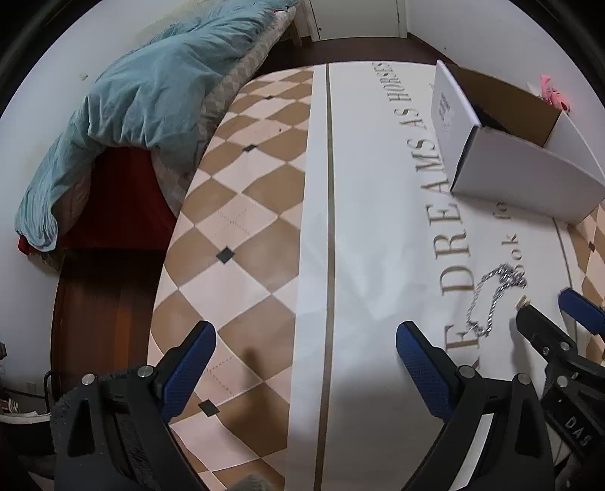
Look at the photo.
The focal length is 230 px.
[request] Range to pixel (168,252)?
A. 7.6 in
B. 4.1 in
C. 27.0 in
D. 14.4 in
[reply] A
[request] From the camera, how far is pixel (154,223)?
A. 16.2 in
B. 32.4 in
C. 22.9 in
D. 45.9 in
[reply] A
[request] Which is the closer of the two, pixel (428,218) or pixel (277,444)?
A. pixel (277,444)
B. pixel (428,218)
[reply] A
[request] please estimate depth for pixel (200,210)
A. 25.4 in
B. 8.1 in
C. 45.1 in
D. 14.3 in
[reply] B
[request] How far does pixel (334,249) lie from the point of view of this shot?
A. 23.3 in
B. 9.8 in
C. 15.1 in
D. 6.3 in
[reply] D
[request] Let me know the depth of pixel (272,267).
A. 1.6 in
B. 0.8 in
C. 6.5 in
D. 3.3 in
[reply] C
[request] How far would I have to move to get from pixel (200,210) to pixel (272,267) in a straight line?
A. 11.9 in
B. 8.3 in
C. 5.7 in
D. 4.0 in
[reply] D
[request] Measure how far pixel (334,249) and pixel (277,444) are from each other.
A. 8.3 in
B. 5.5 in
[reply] B
